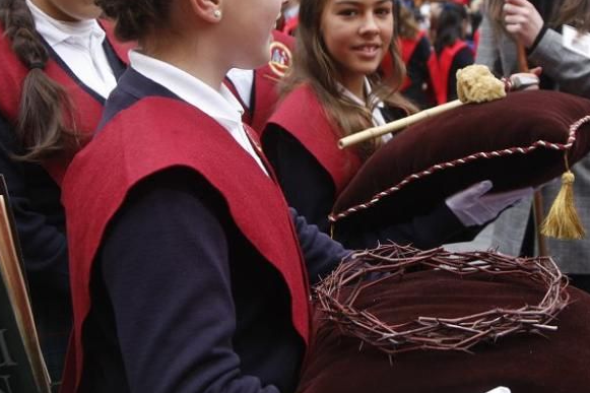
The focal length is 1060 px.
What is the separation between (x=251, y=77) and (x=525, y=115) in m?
1.08

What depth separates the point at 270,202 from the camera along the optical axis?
1.51m

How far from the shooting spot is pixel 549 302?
1481mm

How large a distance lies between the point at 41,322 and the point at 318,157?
0.72 m

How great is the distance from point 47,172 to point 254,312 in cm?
100

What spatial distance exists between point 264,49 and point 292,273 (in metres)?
0.34

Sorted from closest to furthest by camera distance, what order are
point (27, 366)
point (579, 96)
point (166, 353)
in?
point (166, 353)
point (27, 366)
point (579, 96)

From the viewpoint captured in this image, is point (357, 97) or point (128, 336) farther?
point (357, 97)

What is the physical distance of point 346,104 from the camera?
8.70ft

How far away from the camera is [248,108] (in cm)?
296

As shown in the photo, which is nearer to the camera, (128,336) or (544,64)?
(128,336)

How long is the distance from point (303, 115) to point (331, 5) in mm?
421

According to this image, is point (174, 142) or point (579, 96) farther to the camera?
point (579, 96)

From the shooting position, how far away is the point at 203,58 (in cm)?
155

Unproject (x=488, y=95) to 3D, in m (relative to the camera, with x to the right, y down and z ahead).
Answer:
(0.43, -0.22, 2.31)

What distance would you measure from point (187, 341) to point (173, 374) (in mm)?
41

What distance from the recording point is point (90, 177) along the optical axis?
4.70 ft

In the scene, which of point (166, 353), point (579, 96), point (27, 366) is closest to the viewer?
point (166, 353)

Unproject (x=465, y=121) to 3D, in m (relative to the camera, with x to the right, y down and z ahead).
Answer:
(0.36, -0.16, 2.22)

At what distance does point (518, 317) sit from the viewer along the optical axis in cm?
141

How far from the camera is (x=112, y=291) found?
1.36 meters

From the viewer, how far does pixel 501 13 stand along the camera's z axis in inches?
118

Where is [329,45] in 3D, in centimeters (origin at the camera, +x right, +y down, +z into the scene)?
(9, -40, 276)
